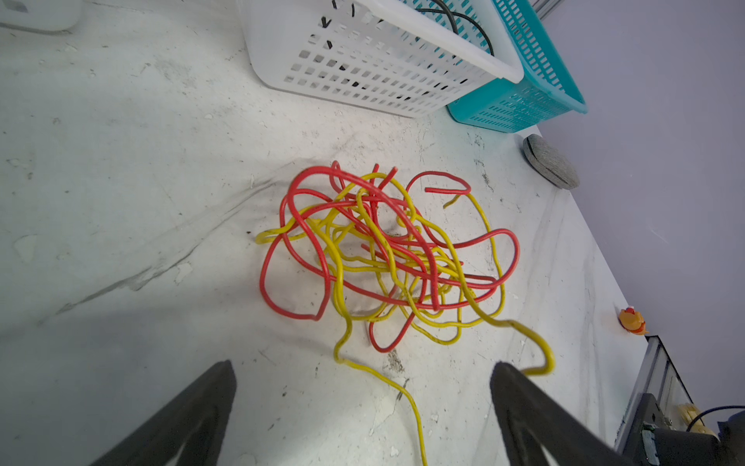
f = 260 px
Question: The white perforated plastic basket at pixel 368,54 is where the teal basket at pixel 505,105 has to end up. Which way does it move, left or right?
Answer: left

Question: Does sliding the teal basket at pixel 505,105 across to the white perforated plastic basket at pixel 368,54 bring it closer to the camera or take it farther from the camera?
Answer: closer

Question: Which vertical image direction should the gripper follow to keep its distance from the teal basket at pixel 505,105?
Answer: down

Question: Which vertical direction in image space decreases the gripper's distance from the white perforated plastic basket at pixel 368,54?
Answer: up

